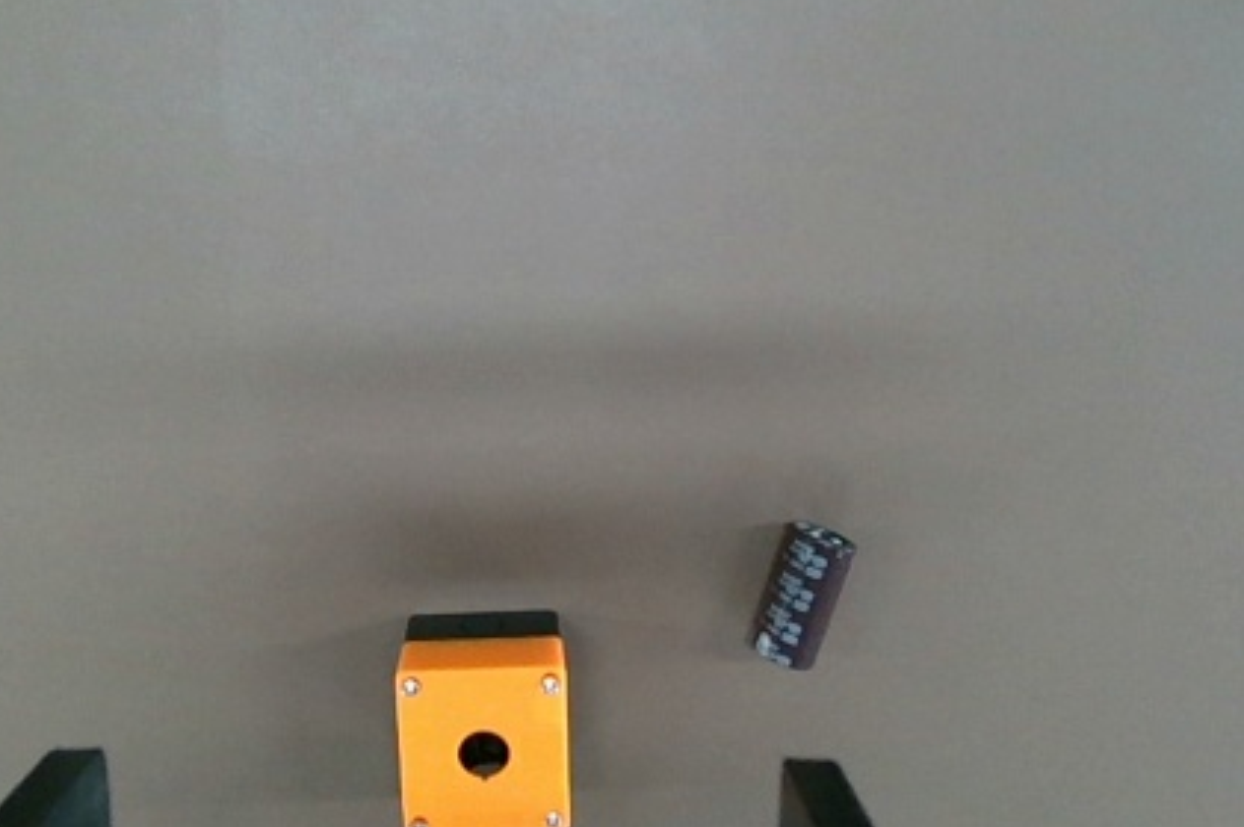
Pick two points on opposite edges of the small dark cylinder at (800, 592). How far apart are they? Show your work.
True size ≈ 6.7 cm
Edges: (777, 662), (824, 525)
Size in the image = √((824 − 777)² + (662 − 525)²) = 145 px
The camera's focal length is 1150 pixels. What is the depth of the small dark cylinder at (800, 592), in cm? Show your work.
Depth = focal length × true size / size in the image = 1150 × 6.7 / 145 = 53.1 cm
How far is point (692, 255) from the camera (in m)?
0.509
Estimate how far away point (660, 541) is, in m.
0.535
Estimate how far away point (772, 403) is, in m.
0.523
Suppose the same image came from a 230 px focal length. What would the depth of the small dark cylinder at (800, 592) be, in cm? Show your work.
Depth = focal length × true size / size in the image = 230 × 6.7 / 145 = 10.6 cm
